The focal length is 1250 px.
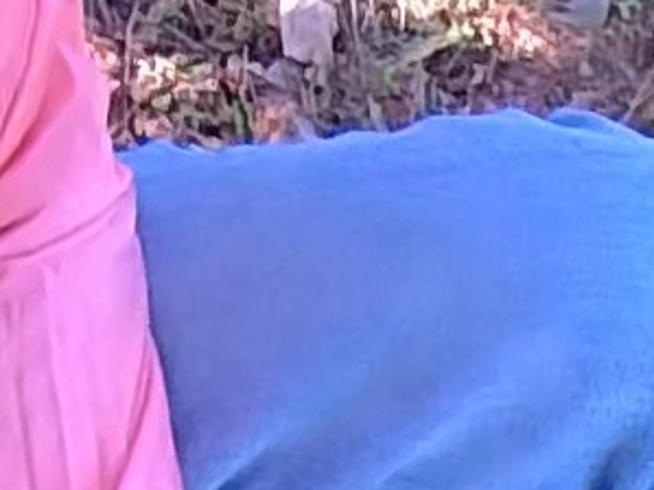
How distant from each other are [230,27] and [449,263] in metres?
0.62

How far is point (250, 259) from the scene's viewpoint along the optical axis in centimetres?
40.9

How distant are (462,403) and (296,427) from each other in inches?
2.18

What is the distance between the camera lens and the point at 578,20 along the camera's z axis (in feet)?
3.22

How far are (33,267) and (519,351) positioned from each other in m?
0.15

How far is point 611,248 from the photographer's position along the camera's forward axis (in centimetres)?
35.3

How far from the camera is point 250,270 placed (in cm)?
40.7

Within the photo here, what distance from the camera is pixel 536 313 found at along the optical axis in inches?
13.89

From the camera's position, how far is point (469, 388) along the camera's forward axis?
14.31 inches

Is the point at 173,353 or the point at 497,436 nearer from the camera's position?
the point at 497,436

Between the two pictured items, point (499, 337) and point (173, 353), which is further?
point (173, 353)

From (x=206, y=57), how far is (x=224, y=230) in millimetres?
550

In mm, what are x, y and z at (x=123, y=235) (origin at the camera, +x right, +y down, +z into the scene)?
(-67, -3, 414)

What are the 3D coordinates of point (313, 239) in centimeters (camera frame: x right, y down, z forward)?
(-0.4, -0.2, 39.8)

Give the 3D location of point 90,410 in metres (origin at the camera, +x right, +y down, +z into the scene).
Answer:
(-0.073, 0.051, 0.392)

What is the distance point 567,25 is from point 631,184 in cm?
64.3

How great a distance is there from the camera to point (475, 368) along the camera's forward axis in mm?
361

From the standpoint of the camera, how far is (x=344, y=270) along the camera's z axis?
38.8cm

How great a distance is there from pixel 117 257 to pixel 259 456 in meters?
0.08

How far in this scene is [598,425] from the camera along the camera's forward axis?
353 millimetres
